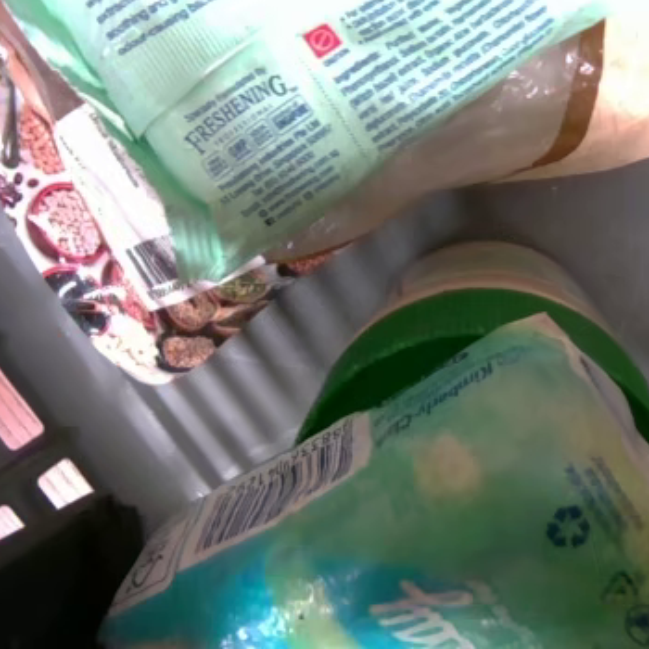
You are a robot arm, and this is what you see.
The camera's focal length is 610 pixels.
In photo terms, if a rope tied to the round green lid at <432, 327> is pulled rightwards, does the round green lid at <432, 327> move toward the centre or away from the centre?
Away from the centre
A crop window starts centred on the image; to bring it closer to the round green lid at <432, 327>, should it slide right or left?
Right
